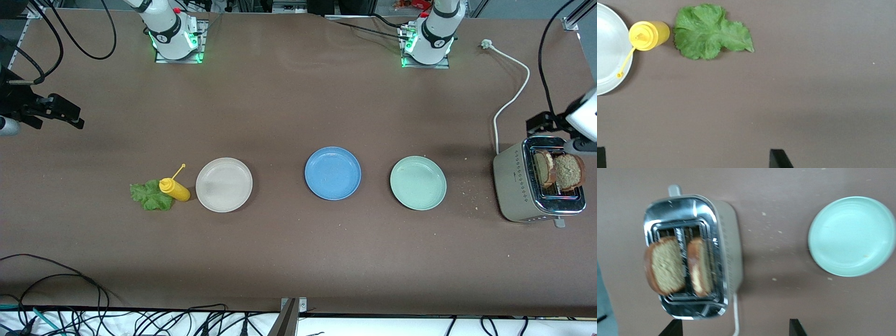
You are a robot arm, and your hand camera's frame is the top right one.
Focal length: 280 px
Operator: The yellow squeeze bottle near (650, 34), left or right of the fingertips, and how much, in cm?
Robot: Approximately 7.7 cm left.
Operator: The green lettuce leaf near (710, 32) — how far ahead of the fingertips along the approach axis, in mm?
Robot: Still 402 mm.
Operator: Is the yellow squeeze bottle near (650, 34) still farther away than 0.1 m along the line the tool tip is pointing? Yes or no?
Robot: Yes.
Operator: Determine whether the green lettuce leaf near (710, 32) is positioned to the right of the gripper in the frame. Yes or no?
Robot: Yes.
